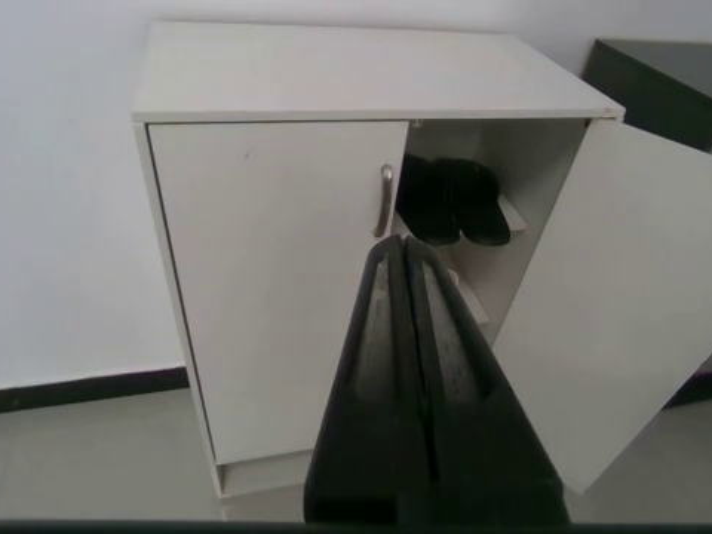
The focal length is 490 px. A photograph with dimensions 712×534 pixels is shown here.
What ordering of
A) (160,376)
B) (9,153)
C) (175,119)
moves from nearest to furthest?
1. (175,119)
2. (9,153)
3. (160,376)

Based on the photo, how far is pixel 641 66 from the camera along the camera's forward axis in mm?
708

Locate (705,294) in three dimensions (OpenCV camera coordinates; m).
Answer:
(0.400, 0.032, 0.548)

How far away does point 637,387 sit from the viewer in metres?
0.659

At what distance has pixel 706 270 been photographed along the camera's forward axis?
53.6 centimetres

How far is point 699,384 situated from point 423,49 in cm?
120.0

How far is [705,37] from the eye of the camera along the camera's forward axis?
83.8 cm

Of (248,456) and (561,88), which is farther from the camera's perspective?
(248,456)

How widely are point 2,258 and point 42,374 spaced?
0.305m

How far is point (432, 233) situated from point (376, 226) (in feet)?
0.454

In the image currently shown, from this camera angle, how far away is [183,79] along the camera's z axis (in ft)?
1.574

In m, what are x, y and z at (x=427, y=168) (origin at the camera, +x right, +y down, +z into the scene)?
(0.113, -0.157, 0.776)

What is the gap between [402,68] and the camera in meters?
0.569

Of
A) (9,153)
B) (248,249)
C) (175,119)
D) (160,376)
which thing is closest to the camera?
(175,119)

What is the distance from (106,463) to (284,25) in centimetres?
88.6

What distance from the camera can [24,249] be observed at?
31.33 inches

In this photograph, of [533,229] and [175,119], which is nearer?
[175,119]

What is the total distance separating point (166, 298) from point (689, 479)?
1.294 metres

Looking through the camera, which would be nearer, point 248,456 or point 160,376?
point 248,456

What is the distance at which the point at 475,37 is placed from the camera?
702 millimetres

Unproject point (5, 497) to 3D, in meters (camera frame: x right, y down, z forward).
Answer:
(-0.663, 0.436, 0.913)

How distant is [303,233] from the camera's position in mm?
548

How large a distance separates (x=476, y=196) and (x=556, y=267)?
161 mm
